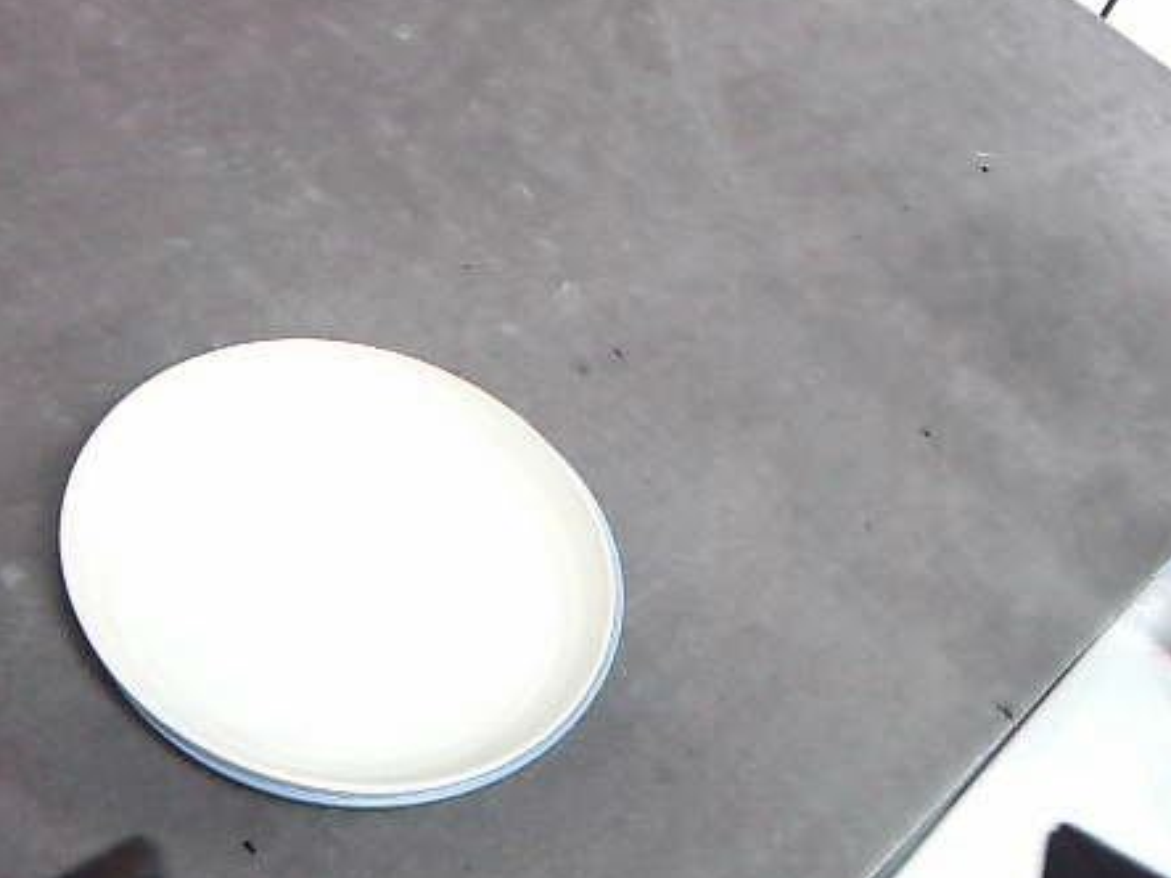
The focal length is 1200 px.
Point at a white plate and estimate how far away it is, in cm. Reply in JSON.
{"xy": [342, 575], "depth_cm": 46.9}
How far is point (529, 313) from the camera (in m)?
0.588
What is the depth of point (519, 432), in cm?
52.3
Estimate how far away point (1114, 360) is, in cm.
69.5
